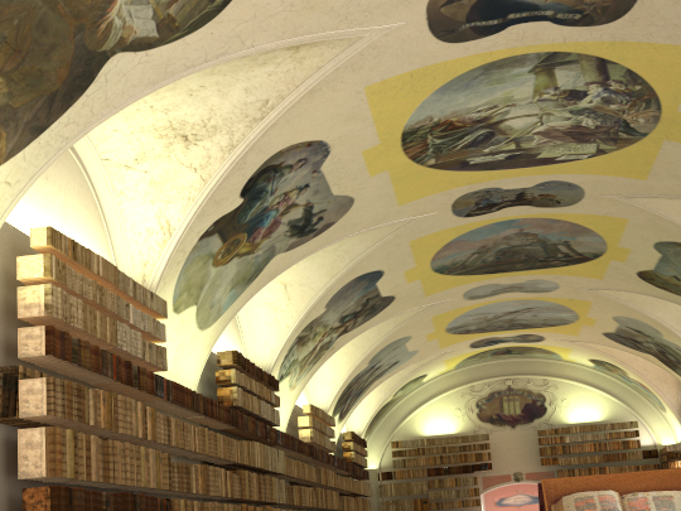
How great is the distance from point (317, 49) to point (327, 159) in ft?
10.4

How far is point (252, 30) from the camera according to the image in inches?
462

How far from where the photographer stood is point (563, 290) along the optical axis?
92.6ft

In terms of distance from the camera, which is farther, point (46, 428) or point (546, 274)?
point (546, 274)

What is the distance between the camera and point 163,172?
46.6 feet

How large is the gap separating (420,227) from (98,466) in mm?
10816

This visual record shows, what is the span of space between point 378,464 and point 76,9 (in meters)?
31.1

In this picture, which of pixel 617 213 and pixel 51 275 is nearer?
pixel 51 275

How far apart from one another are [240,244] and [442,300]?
39.8 feet

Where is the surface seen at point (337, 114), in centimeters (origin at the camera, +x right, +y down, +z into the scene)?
(-4, -184, 1469)

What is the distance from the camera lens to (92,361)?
38.1 feet

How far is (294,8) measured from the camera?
38.5 feet

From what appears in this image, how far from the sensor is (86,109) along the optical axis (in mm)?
10848

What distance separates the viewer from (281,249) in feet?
59.4

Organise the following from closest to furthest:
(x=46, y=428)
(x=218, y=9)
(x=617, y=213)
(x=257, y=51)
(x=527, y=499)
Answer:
1. (x=46, y=428)
2. (x=218, y=9)
3. (x=257, y=51)
4. (x=617, y=213)
5. (x=527, y=499)

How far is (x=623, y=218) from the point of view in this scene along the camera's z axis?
21327 millimetres

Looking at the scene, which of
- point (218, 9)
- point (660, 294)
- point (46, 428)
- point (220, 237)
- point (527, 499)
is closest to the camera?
point (46, 428)

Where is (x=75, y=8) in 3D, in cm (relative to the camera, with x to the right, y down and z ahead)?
(-224, -208, 961)

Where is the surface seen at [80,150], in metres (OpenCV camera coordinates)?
(-3.16, -1.27, 13.76)

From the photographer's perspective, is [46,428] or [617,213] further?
[617,213]

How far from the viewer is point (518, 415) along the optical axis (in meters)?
38.8

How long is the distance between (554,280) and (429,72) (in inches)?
541

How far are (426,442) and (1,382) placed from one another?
28.6 meters
